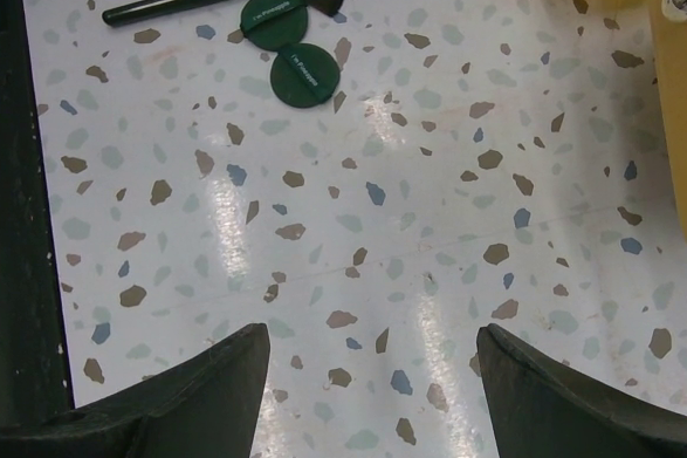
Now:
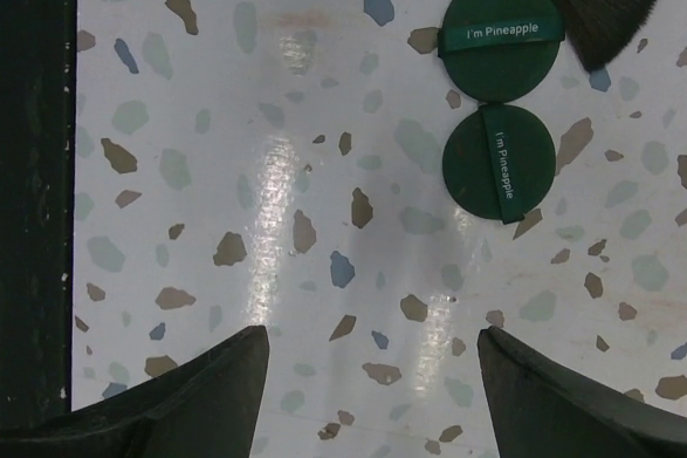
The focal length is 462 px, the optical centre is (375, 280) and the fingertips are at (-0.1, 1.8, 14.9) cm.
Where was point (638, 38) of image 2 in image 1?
out of view
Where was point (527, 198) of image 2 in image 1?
[328, 85]
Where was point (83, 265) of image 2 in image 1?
[61, 242]
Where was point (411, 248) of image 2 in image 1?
[275, 144]
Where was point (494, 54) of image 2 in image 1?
[273, 23]
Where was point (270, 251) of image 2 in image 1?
[186, 181]
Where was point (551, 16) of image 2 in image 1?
out of view
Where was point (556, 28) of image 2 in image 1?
[299, 0]
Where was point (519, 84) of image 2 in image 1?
[294, 33]
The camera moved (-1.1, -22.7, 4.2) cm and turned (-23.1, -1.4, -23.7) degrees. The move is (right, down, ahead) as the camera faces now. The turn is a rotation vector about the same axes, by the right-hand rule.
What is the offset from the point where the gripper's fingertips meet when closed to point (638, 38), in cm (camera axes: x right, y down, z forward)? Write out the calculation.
Match in image 1: out of view, so can't triangulate
Depth by eye: about 20.2 cm
Right of the camera: about 11.7 cm
Down from the camera: about -10.7 cm
Offset = (right, down, depth) - fingertips = (11.7, -10.7, 20.2) - (-0.1, 1.8, 14.9) = (11.8, -12.5, 5.3) cm
Between the fingers? no
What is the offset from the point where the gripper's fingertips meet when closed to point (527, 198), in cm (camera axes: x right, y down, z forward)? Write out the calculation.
Match in image 1: (328, 85)
Lens distortion: small
Corrected for the turn = (328, 85) rotated by (23.1, 1.4, 23.7) degrees = (482, -193)
Parallax in y = -193 - 198 = -391 px
Pixels from centre = -193 - 280 = -473 px
Depth = (focal length * move down - pixels from centre * move ahead) / parallax = (462 * (-22.7) - (-473) * 4.2) / (-391) = (-10487.4 - (-1986.6)) / (-391) = -8500.8 / (-391) = 21.7 cm
Right of the camera = (x - centre x) * depth / focal length = (527 - 375) * 21.7 / 462 = 7.1 cm
Down from the camera = (y - centre y) * depth / focal length = (198 - 280) * 21.7 / 462 = -3.9 cm
Offset = (right, down, depth) - fingertips = (7.1, -3.9, 21.7) - (-0.1, 1.8, 14.9) = (7.2, -5.7, 6.8) cm
Between the fingers? no
